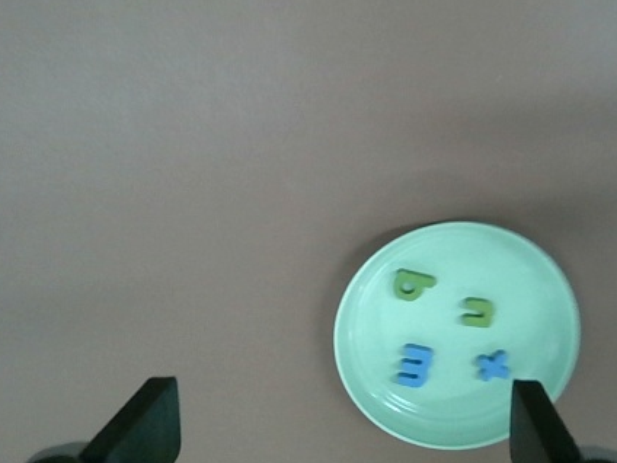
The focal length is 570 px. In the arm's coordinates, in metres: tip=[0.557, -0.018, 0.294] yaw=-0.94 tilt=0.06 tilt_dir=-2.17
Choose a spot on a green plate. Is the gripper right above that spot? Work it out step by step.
Green plate: at (460, 309)
Where the gripper would land: (360, 219)
Error right in the picture ≈ 0.084 m
Error up in the picture ≈ -0.079 m
Picture right, in the arm's axes = (cos(yaw), sin(yaw)) = (cos(-0.94), sin(-0.94)) = (0.590, -0.808)
Picture up, in the arm's axes = (-sin(yaw), cos(yaw)) = (0.808, 0.590)
Move = error right · picture right + error up · picture up = 0.084 · (0.590, -0.808) + (-0.079) · (0.808, 0.590) = (-0.014, -0.114) m
New position = tip + move = (0.557, -0.018) + (-0.014, -0.114) = (0.543, -0.132) m
Distance to move = √((-0.014)² + (-0.114)²) = 0.115 m
Lined up (within 0.02 m)? 0.115 ≥ 0.02, so no
